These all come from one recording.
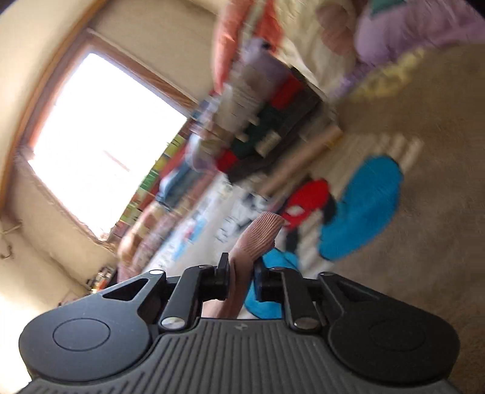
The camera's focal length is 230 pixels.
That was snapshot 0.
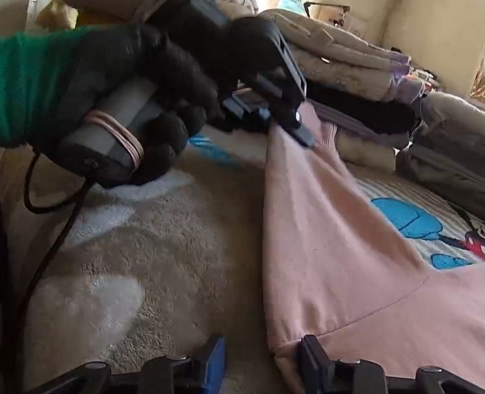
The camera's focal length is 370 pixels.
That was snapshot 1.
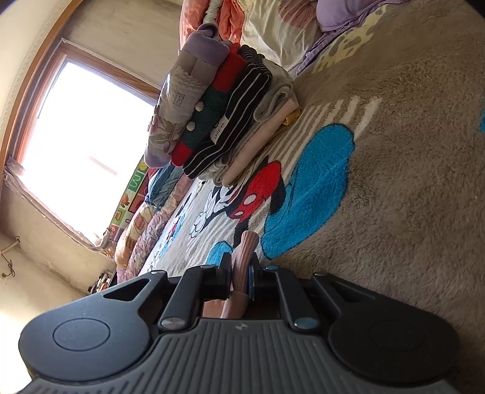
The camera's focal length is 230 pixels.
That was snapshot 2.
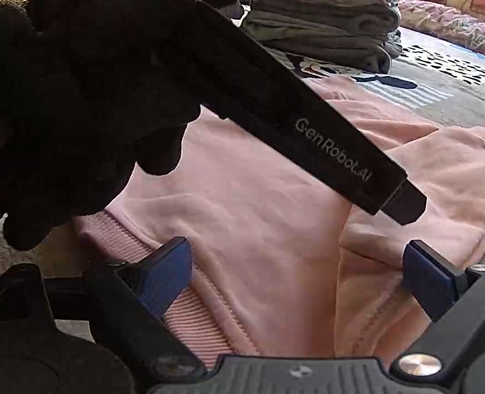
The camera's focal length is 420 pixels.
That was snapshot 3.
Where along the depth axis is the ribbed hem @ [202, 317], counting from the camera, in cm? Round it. 17 centimeters
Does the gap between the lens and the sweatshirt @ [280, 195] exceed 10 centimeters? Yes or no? yes
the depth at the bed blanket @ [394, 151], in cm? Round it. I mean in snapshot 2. 9 centimeters
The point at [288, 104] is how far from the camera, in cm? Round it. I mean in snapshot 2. 24 centimeters
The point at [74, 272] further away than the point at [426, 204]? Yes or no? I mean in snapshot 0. yes
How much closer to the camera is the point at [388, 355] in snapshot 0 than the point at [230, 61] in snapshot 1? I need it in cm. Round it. 20 centimeters
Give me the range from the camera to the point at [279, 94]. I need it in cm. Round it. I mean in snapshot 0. 26 centimeters
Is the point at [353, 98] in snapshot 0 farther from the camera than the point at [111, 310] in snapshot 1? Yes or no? yes
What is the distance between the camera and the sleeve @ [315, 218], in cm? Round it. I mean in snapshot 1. 22 centimeters
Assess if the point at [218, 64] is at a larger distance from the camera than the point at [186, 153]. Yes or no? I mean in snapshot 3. no
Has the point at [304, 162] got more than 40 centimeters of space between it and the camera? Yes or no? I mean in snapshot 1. no
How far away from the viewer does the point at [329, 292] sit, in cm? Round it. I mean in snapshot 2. 7 centimeters
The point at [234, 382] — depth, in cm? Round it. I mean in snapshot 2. 4 centimeters
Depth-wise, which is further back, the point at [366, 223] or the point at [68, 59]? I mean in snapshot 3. the point at [366, 223]
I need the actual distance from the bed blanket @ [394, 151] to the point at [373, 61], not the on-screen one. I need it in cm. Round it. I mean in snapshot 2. 12 centimeters
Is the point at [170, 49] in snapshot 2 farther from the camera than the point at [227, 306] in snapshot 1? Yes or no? yes
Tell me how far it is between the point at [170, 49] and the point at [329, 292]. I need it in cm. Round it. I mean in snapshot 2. 191 centimeters
